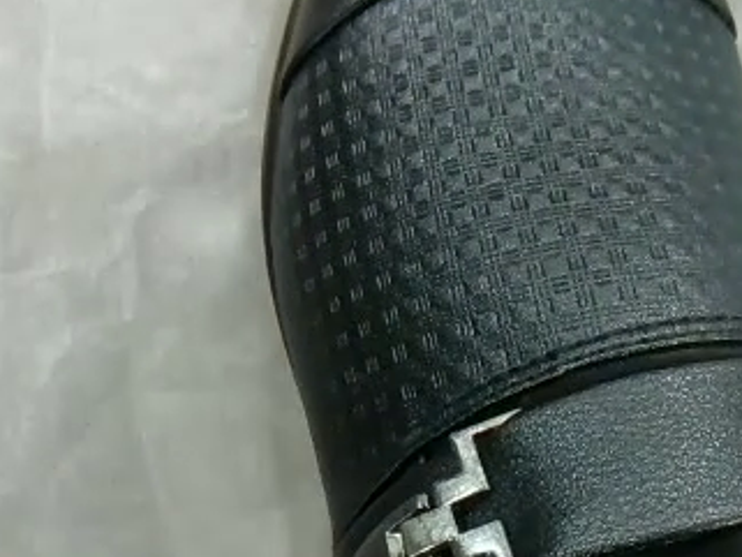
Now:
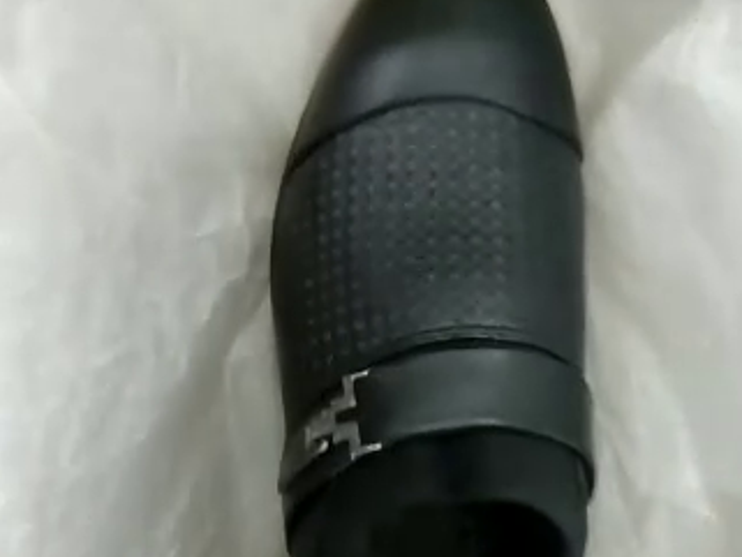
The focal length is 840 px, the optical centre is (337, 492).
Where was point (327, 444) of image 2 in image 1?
moved
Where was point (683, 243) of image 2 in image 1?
hidden
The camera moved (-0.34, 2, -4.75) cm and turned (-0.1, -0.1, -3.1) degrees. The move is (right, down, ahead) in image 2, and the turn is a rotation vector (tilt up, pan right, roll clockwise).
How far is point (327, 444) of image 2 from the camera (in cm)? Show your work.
Same point in image 1: it moved, so can't triangulate
Depth by eye ≈ 20.6 cm
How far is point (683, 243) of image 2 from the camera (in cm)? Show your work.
Same point in image 1: hidden, so can't triangulate
Depth by eye ≈ 22.4 cm
